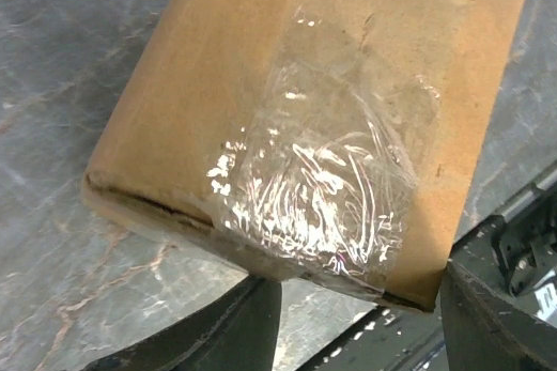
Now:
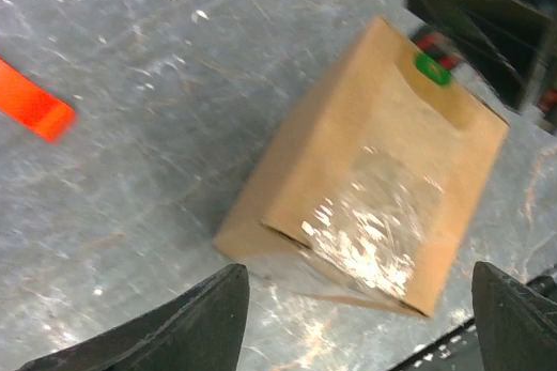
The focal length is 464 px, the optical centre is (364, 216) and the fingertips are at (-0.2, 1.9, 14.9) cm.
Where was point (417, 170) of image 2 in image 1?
[396, 61]
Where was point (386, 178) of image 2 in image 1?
[344, 76]
